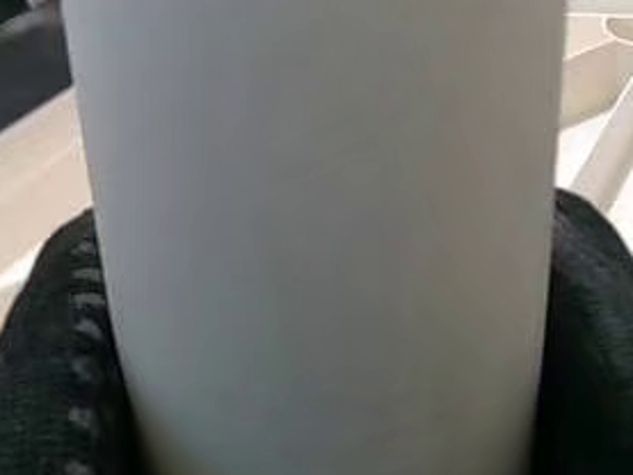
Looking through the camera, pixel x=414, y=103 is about 5.6cm away.
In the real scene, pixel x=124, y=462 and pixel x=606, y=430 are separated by 3.3cm, point to point.
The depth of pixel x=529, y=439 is 7.1cm.
